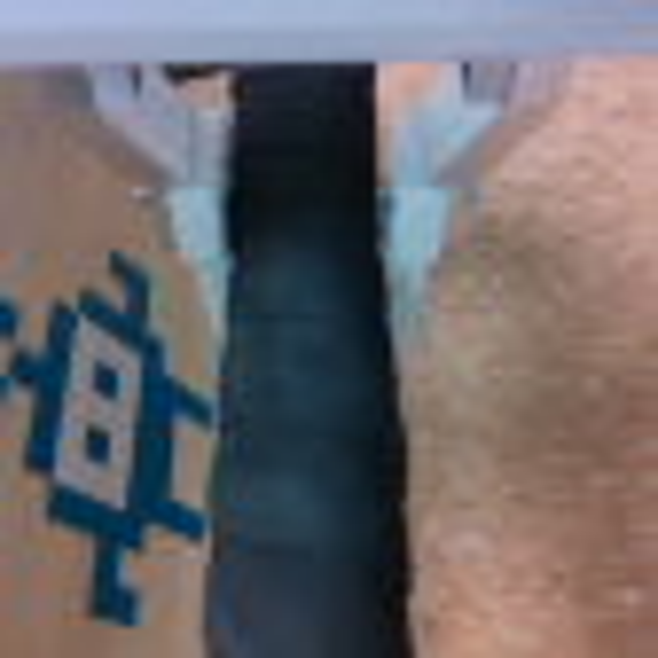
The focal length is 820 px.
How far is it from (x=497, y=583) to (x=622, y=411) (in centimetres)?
6.7

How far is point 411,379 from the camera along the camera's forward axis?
29.8cm

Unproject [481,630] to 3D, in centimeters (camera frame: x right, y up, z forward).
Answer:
(4.4, -9.2, 25.2)

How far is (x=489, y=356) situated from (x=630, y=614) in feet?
0.309

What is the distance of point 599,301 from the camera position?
0.933 ft

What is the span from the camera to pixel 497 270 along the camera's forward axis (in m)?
0.306

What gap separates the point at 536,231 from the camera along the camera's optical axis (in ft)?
1.009

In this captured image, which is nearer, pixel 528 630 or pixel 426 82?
pixel 528 630

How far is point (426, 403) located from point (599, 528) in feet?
0.233

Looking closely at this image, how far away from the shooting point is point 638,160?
30.3 centimetres

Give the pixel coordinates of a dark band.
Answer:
(293, 434)

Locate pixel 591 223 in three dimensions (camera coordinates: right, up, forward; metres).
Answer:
(0.092, 0.039, 0.299)

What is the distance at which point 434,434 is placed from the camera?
285 mm

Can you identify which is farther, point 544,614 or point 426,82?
point 426,82

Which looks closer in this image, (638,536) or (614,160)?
(638,536)

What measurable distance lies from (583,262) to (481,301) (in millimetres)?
38

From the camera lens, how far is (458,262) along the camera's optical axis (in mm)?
314

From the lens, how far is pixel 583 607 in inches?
9.59
